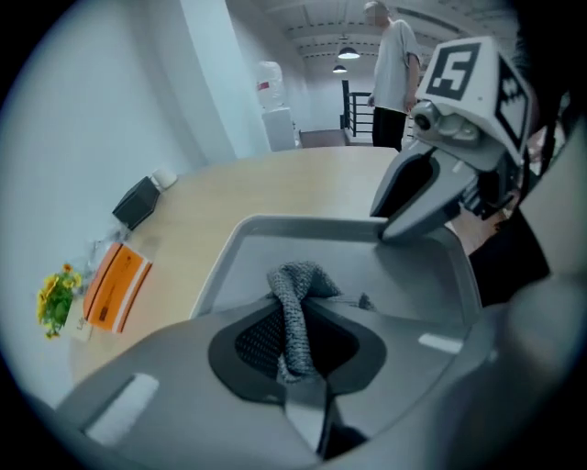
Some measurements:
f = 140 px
Judge whether the spot at x=174, y=197 lies more than 20 cm away from the camera. (Y/N)
Y
Could you check if the grey cloth seen at x=295, y=304 is closer to the camera than 6 cm? (Y/N)
N
Work out whether the spot at x=378, y=270 or the spot at x=363, y=195 is the more distant one.
the spot at x=363, y=195
What's the depth of the spot at x=337, y=176 in this frame?
~25 cm
Which is at less depth: the spot at x=386, y=177 or the spot at x=293, y=123?
the spot at x=386, y=177
Tell me the distance from the camera to the spot at x=227, y=130.
~66 cm
What distance separates the grey cloth seen at x=295, y=304 from the spot at x=227, y=130?
~96 cm
